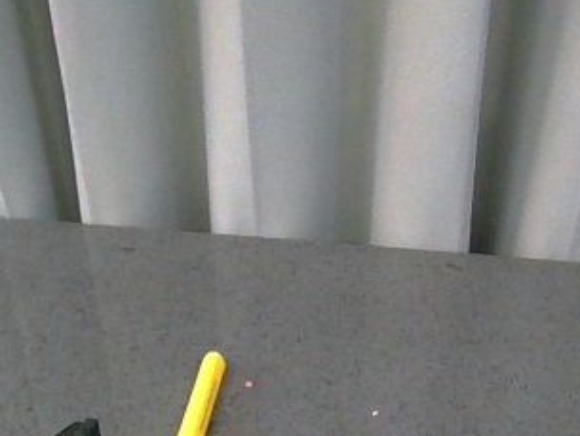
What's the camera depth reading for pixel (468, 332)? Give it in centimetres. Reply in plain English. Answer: Close to 55.8 centimetres.
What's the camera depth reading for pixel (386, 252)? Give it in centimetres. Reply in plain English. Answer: Close to 67.0 centimetres.
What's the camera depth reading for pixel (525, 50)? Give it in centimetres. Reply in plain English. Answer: Close to 61.4 centimetres.
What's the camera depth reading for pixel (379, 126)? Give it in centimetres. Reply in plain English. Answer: Close to 64.3 centimetres.
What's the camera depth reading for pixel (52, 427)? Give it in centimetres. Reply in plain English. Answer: Close to 46.2 centimetres.
